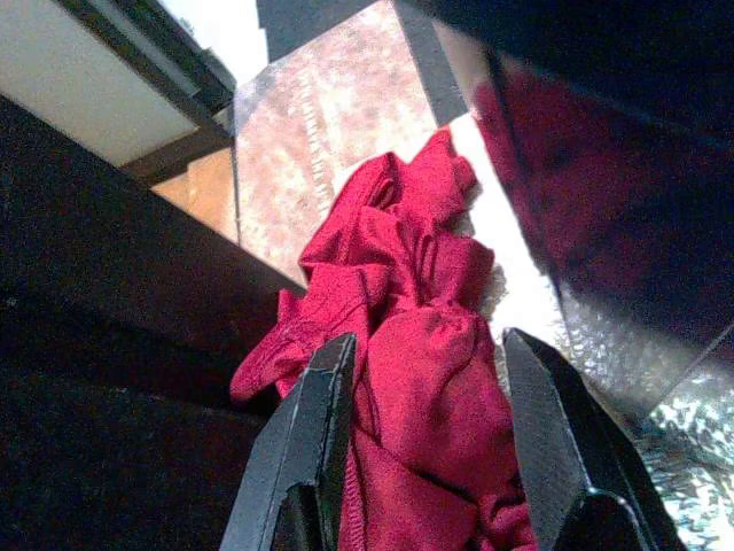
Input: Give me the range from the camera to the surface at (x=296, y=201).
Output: about 29.2 inches
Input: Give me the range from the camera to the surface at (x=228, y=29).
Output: about 39.7 inches
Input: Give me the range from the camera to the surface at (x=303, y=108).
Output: about 31.6 inches
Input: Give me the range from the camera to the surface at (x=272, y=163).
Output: about 31.2 inches
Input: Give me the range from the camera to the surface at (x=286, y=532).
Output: about 2.6 inches
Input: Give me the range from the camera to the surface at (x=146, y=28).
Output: about 33.4 inches
